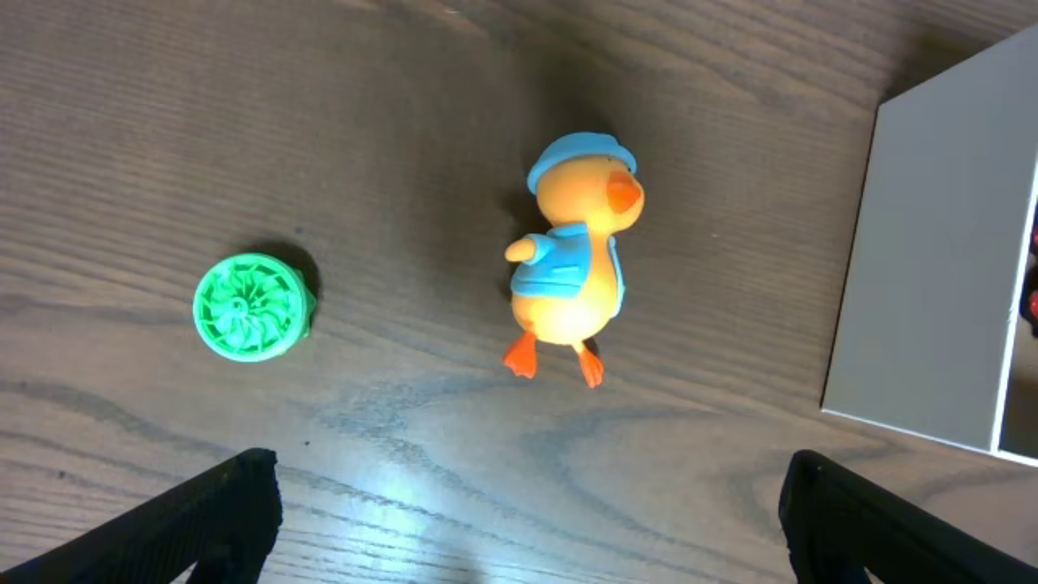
**From this photo, how wide is the small green disc @ (253, 299), in metres?**
0.053 m

**Work out how far the small green disc @ (253, 299) is from the camera's viewpoint. Answer in metres.**
0.250 m

